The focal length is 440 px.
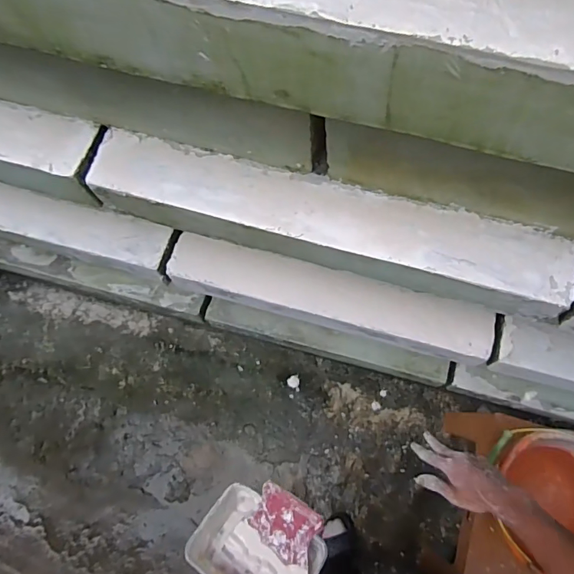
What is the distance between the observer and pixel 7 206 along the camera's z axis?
0.87 metres

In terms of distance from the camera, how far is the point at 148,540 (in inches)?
53.23

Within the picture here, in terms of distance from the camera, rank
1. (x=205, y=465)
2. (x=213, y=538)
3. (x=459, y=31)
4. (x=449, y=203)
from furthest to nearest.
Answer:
(x=205, y=465)
(x=213, y=538)
(x=449, y=203)
(x=459, y=31)

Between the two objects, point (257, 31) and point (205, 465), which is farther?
point (205, 465)

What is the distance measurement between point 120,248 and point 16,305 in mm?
1067

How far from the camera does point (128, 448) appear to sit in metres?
1.47

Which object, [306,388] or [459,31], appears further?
[306,388]

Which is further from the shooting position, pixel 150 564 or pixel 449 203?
pixel 150 564

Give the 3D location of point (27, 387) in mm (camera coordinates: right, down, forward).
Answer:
(-882, 351, 1585)

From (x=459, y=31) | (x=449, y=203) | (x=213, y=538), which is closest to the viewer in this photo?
(x=459, y=31)

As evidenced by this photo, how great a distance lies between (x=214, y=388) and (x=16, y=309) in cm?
77.8

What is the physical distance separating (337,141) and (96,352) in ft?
4.53

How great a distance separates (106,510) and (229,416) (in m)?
0.46

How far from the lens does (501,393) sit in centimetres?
94.4

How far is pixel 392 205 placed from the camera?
52.3 cm

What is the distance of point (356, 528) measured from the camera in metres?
1.29

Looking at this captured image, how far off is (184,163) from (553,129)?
42.7 centimetres

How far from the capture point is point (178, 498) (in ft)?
4.58

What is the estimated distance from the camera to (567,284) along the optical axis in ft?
1.51

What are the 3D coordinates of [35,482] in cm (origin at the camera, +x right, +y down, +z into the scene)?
(-79.1, 62.8, 144.5)

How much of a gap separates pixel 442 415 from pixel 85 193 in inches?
49.18

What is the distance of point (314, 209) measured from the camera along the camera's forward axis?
1.730 feet

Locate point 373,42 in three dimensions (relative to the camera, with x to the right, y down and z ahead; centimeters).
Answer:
(5.1, -13.8, 25.2)
